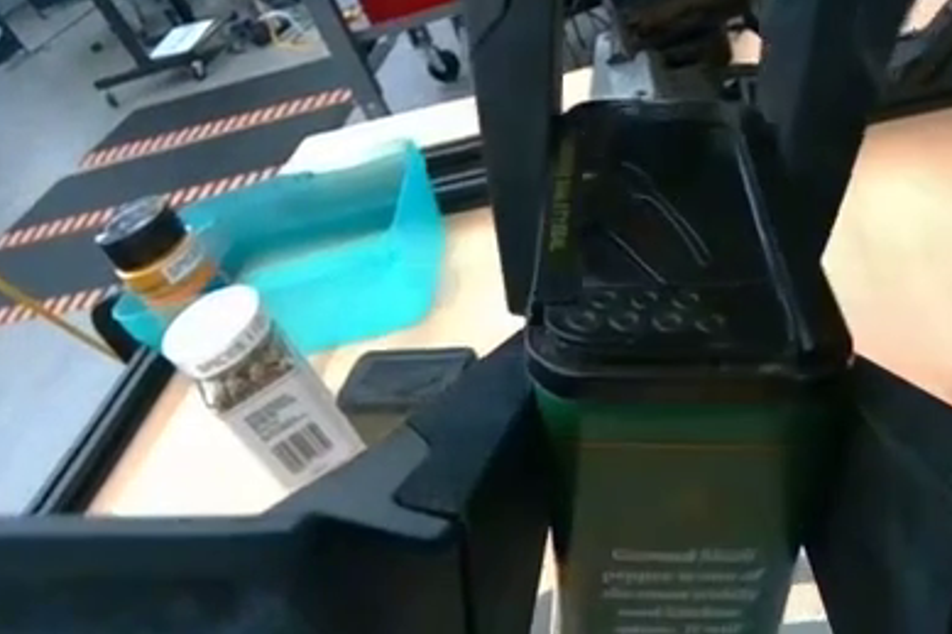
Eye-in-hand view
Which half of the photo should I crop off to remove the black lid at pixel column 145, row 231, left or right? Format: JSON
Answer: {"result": "left"}
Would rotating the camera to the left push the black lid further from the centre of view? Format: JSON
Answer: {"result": "no"}
